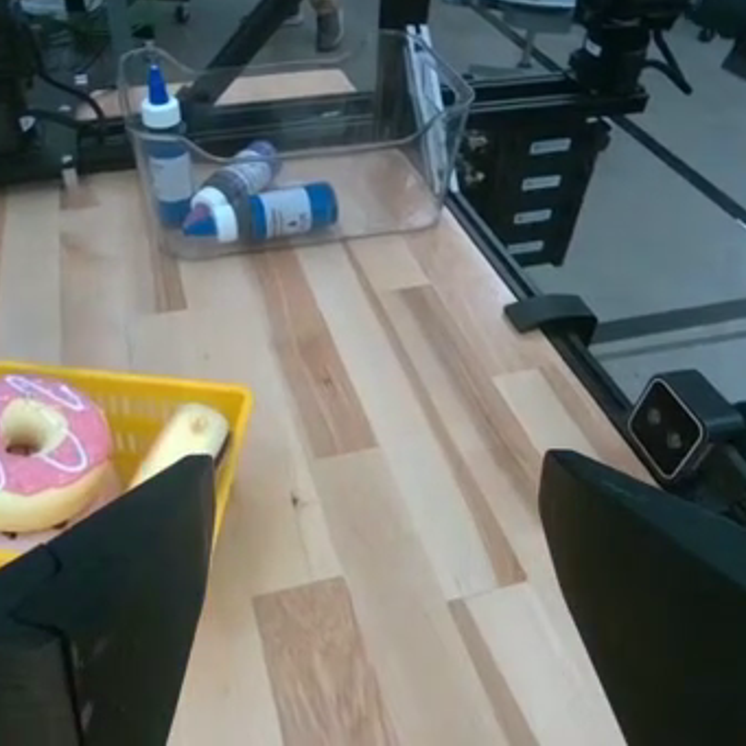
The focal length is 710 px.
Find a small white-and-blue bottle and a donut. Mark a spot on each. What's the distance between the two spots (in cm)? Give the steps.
Small white-and-blue bottle: at (169, 156), depth ≈ 50.4 cm
Donut: at (18, 443), depth ≈ 33.7 cm
Gap across the image ≈ 18.8 cm
Depth gap = 50.4 - 33.7 = 16.7 cm
Total distance = √(gap across the image² + depth gap²) = √(18.8² + 16.7²) = 25.1 cm
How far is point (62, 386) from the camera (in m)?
0.354
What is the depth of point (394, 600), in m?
0.344
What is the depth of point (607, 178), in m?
2.463
